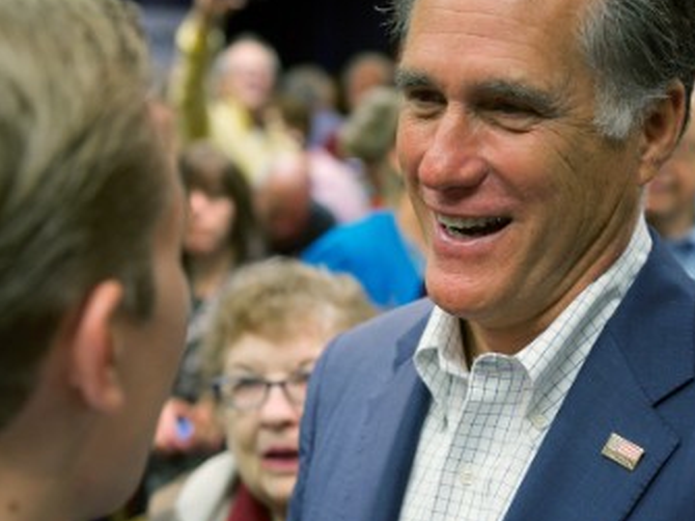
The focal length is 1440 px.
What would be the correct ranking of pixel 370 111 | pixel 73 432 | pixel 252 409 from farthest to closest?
pixel 370 111 → pixel 252 409 → pixel 73 432

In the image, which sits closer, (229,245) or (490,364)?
(490,364)

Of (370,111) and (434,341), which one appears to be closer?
(434,341)

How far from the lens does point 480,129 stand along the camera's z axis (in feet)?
5.32

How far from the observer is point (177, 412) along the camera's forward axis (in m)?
3.27

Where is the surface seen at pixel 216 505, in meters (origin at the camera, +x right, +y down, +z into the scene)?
(-0.21, 0.40, 2.40)

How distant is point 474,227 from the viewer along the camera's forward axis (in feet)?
5.42

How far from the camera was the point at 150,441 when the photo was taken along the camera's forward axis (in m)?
1.08

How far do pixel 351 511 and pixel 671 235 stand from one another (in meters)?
2.29

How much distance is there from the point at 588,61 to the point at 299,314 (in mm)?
972

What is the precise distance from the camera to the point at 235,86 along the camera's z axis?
7.44m

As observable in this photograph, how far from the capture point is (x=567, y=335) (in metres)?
1.62

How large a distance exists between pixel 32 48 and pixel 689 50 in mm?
976

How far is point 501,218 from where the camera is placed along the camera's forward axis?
1.64m

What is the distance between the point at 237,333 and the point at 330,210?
353 cm

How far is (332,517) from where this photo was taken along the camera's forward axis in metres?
1.74

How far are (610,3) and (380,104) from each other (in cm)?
358

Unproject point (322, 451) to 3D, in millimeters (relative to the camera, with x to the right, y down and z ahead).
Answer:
(-32, 244, 1856)

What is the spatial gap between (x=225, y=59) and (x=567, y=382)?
6.40 meters

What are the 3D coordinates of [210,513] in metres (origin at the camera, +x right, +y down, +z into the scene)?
(-0.22, 0.41, 2.38)

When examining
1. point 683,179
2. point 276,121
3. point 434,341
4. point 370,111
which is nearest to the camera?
point 434,341

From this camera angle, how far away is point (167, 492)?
2.70 meters

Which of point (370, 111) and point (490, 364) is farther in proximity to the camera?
point (370, 111)
